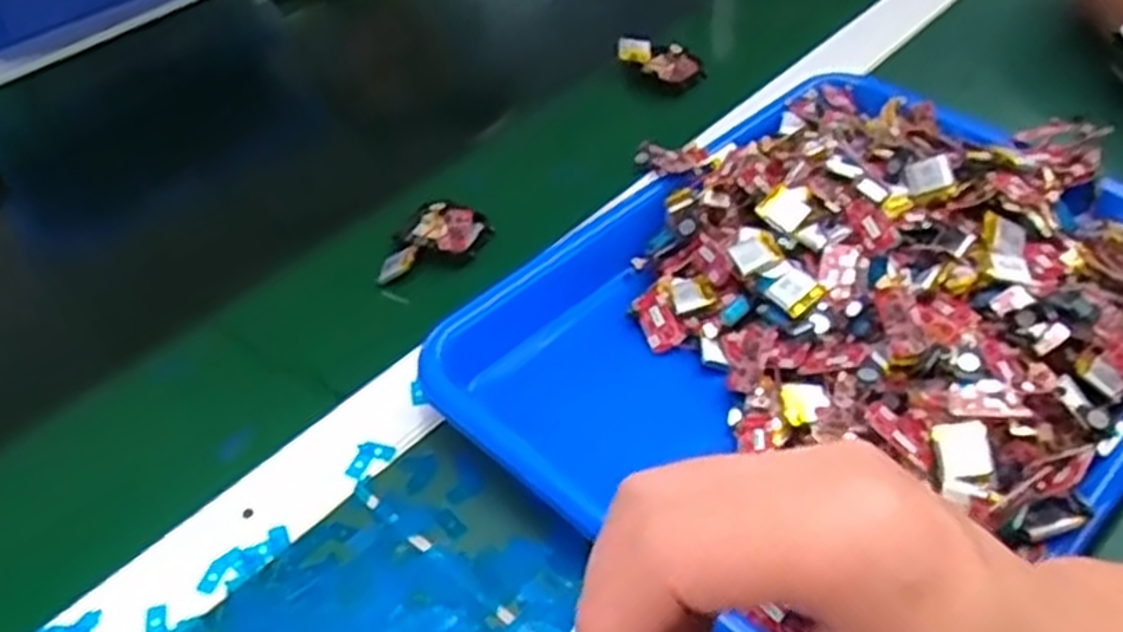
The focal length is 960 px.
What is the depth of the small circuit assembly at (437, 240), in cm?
50.3
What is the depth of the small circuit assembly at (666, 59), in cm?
62.6
